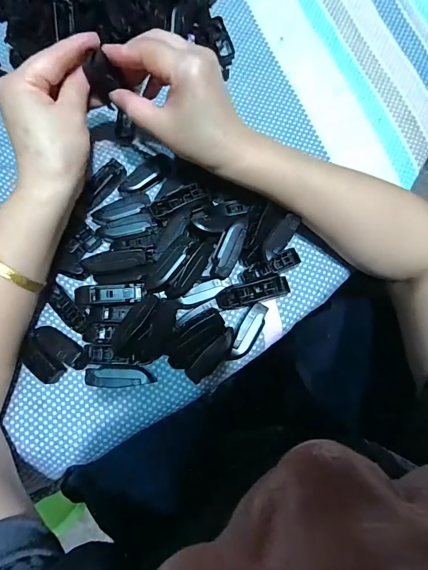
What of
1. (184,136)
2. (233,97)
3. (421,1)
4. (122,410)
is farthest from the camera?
(421,1)

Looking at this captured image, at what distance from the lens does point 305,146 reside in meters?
0.357

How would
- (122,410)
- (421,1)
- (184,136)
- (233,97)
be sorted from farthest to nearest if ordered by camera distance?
(421,1), (233,97), (122,410), (184,136)

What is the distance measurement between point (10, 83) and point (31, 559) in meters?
0.296

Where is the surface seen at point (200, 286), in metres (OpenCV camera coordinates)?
(-0.012, 0.002, 0.302)

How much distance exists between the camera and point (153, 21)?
36.4 centimetres

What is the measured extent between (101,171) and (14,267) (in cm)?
13.3

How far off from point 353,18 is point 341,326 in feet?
1.192

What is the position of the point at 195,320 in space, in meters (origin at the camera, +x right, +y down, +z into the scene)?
(-0.016, 0.030, 0.286)

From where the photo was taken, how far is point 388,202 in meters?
0.265

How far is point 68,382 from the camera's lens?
294 millimetres

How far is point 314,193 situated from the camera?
0.276m

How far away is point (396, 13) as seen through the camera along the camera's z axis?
1.323 feet

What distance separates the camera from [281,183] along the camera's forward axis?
0.914 ft

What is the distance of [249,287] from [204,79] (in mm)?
161

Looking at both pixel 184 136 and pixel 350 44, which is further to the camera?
pixel 350 44

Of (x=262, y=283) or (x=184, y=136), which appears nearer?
(x=184, y=136)

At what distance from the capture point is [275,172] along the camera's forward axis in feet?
0.909

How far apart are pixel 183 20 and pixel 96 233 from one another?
0.823ft

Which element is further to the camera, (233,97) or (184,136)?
(233,97)

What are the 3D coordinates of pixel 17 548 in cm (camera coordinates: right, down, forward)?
(-11.2, 15.1, 19.6)

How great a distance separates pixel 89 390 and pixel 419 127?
0.424m

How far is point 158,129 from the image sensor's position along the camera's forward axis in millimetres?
262
